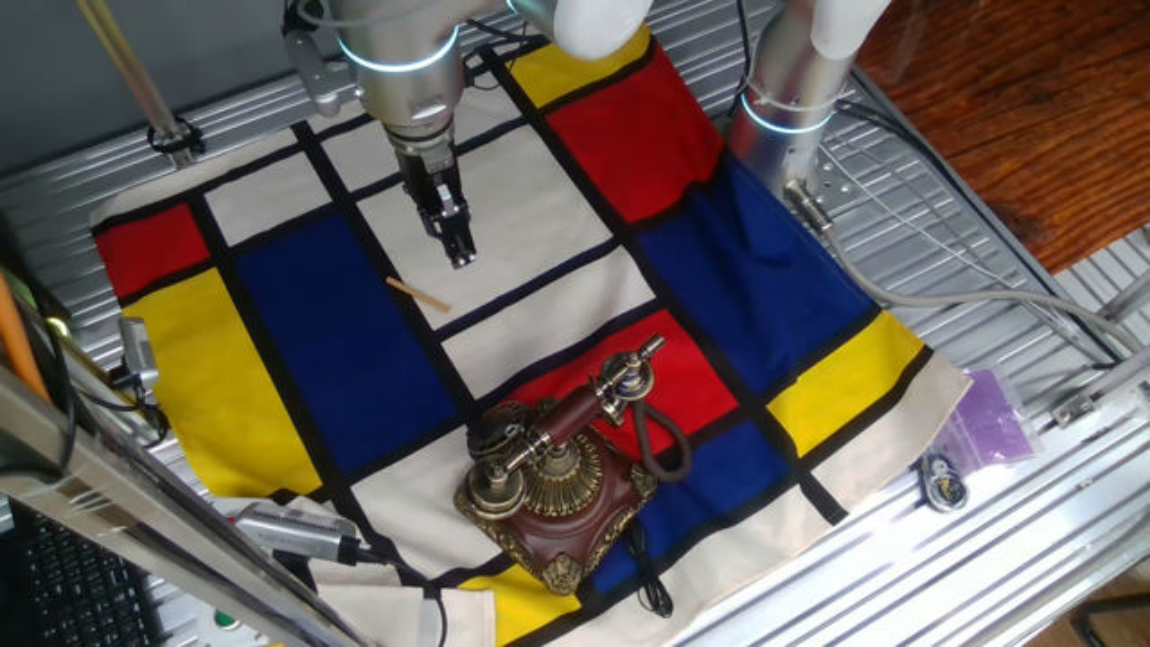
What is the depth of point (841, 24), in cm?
91.3
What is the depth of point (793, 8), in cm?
93.5
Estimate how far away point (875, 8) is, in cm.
92.2
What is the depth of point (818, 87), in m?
1.012
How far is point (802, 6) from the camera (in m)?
0.917
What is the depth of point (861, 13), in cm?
91.3
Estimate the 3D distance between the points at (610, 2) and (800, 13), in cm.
39.9
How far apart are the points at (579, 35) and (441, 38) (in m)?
0.125
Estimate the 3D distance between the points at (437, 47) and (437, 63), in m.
0.017
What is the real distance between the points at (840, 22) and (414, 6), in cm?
50.5
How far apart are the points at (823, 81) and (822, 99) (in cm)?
3.4
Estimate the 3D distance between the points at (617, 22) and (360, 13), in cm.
19.6
